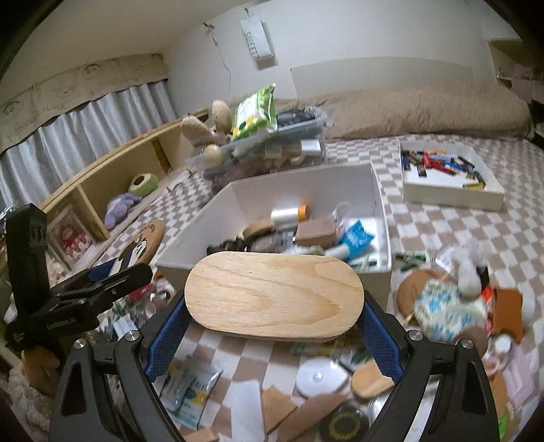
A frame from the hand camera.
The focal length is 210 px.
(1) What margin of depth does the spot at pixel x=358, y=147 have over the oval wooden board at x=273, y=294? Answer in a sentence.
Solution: Behind the oval wooden board at x=273, y=294, at a greater camera distance, sits the spot at pixel x=358, y=147, by 62.8 cm.
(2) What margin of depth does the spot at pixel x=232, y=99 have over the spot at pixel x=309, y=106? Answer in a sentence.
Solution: Behind the spot at pixel x=309, y=106, at a greater camera distance, sits the spot at pixel x=232, y=99, by 17.5 cm.
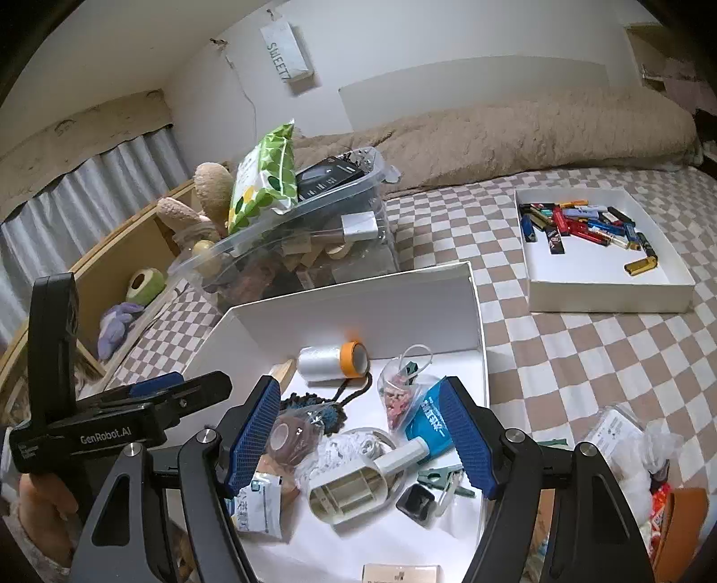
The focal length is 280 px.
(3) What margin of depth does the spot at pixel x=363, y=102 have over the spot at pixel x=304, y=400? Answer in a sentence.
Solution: Behind the spot at pixel x=304, y=400, at a greater camera distance, sits the spot at pixel x=363, y=102, by 56.3 cm.
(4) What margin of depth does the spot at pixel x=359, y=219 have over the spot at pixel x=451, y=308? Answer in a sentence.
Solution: Behind the spot at pixel x=451, y=308, at a greater camera distance, sits the spot at pixel x=359, y=219, by 10.0 cm.
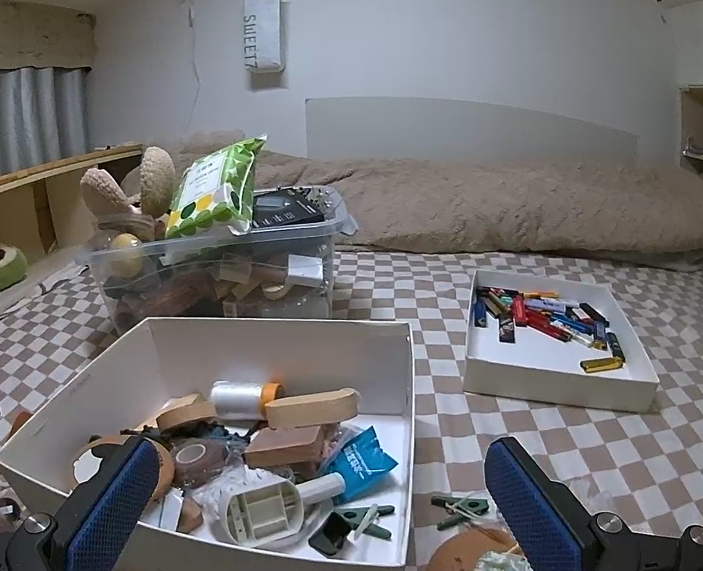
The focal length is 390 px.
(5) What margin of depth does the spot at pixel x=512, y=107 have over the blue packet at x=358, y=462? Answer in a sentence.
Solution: Behind the blue packet at x=358, y=462, at a greater camera distance, sits the spot at pixel x=512, y=107, by 76.2 cm.
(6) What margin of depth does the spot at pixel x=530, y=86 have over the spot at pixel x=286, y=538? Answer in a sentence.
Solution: Behind the spot at pixel x=286, y=538, at a greater camera distance, sits the spot at pixel x=530, y=86, by 80.3 cm.
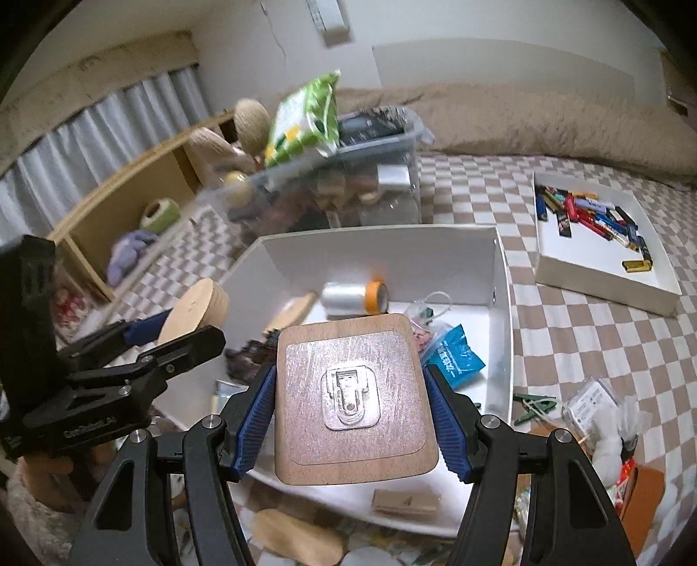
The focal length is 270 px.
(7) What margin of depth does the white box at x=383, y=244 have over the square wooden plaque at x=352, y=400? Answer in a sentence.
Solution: Behind the square wooden plaque at x=352, y=400, at a greater camera distance, sits the white box at x=383, y=244, by 20.4 cm.
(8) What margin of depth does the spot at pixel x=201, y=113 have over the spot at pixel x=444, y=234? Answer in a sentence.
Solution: Behind the spot at pixel x=444, y=234, at a greater camera distance, sits the spot at pixel x=201, y=113, by 71.6 cm.
